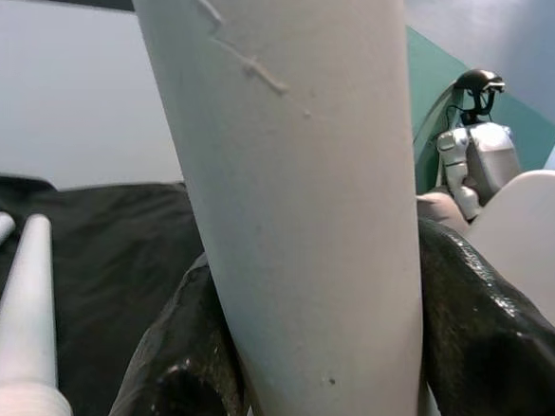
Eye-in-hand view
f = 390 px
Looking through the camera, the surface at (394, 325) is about 63mm away.
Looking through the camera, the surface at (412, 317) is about 66mm away.
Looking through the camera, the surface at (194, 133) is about 57mm away.
